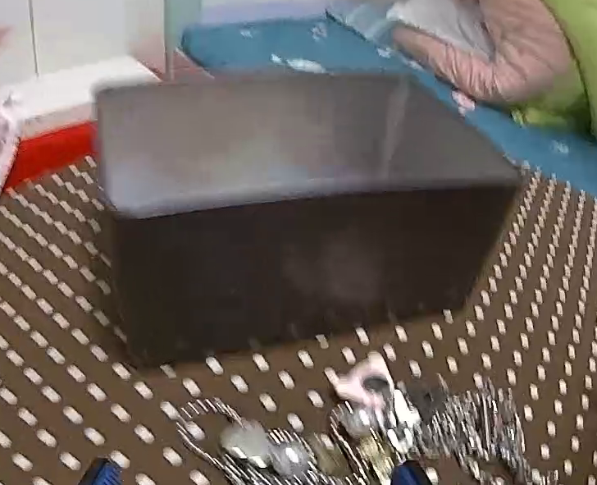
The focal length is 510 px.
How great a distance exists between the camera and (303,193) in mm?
139

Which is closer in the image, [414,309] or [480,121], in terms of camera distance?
[414,309]

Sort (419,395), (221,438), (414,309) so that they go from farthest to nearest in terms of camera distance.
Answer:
1. (414,309)
2. (419,395)
3. (221,438)

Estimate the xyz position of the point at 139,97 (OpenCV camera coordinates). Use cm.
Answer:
(-6.3, -6.2, 19.4)

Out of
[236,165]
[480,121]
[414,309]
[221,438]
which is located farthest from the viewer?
[480,121]

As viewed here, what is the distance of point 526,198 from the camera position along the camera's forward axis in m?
0.30

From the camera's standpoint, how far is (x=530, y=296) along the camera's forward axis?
0.736 ft

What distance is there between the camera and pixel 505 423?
0.16 meters

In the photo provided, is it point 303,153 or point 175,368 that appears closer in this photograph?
point 175,368

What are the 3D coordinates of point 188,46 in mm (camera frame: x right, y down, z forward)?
(-291, -557, 1311)

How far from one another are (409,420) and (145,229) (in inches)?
4.01

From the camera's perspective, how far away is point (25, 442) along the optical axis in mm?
135

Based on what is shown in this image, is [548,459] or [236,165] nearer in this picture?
[548,459]

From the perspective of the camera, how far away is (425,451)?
15.3 cm

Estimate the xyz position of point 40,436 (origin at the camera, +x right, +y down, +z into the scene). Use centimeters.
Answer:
(-8.4, 6.0, 13.8)

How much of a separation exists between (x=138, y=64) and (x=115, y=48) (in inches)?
4.91

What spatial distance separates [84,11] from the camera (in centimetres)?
118.5

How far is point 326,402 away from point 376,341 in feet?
0.12

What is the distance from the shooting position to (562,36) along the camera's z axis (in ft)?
3.47

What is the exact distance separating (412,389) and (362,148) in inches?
5.05

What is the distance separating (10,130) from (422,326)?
105.4cm

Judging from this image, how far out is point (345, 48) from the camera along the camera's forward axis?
54.11 inches

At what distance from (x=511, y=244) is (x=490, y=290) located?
4.6cm
